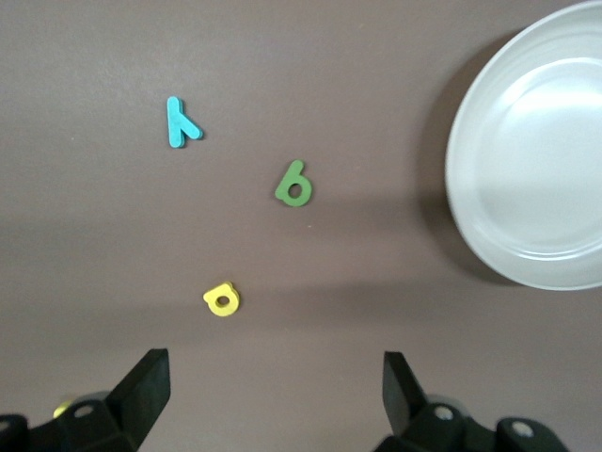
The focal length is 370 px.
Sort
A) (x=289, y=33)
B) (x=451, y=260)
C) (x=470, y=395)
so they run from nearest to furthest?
(x=289, y=33)
(x=451, y=260)
(x=470, y=395)

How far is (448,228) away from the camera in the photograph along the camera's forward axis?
0.286 metres

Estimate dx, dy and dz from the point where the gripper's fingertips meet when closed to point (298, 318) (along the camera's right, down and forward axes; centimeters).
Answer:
(0.7, 1.6, 13.9)

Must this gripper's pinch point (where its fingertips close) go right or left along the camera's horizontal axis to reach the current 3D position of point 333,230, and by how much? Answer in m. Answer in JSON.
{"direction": "right", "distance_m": 0.034}

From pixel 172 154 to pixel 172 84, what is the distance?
5.0cm

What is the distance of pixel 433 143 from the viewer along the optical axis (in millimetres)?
272

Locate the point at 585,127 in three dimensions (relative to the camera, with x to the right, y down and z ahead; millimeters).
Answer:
(209, -74, 267)

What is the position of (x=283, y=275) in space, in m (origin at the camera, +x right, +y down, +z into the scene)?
(-0.016, 0.039, 0.294)

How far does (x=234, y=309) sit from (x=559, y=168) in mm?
273

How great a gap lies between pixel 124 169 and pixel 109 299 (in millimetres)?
108

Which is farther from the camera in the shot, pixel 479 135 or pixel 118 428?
pixel 479 135

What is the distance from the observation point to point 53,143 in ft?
0.878

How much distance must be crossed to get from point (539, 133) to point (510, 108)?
0.098 ft

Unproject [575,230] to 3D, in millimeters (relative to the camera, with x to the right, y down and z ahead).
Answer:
(214, 2, 284)

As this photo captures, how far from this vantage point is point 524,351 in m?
0.312

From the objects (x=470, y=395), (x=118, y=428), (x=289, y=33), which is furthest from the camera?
(x=470, y=395)

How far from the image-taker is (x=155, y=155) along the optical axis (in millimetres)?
271

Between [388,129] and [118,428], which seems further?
[388,129]

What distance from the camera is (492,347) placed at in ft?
1.021

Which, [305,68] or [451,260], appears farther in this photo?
[451,260]

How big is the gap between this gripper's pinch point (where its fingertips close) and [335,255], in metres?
0.137

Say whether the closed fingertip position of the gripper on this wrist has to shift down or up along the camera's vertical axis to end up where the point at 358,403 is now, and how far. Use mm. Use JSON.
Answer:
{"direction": "down", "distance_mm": 97}

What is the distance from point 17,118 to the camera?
0.263 m

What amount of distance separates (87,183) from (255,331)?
6.91 inches

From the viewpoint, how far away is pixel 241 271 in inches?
11.52

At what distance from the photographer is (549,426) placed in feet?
1.080

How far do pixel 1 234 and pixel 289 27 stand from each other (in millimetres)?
270
